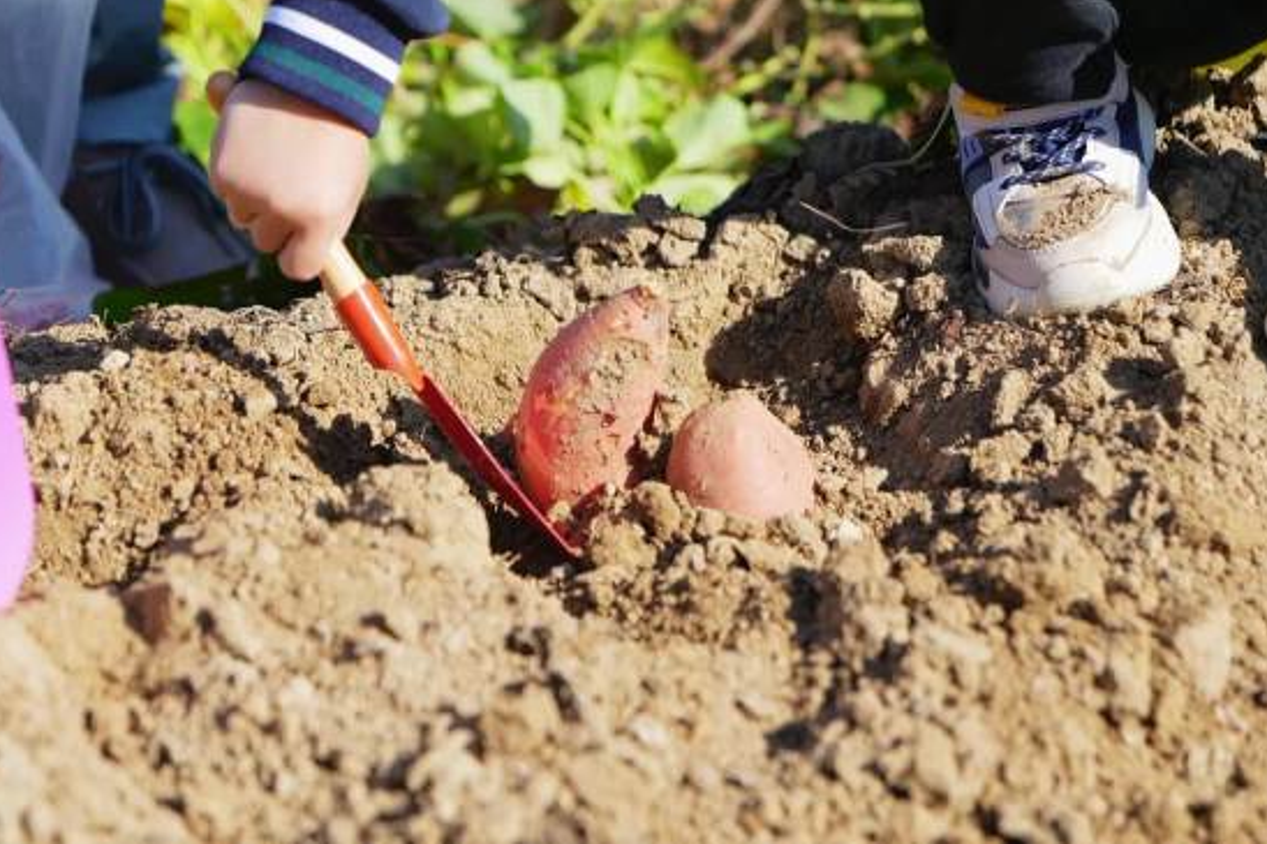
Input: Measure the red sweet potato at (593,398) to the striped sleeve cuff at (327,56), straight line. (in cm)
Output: Roughly 17.5 cm.
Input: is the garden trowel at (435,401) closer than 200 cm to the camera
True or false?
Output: True.
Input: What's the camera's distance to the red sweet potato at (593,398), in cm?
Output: Roughly 103.3 cm.
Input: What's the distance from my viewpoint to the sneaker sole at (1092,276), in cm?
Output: Roughly 109.4 cm.
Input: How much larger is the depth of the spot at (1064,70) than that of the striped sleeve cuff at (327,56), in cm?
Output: Roughly 17.4 cm.
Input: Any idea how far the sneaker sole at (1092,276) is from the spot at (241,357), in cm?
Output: Roughly 36.8 cm.
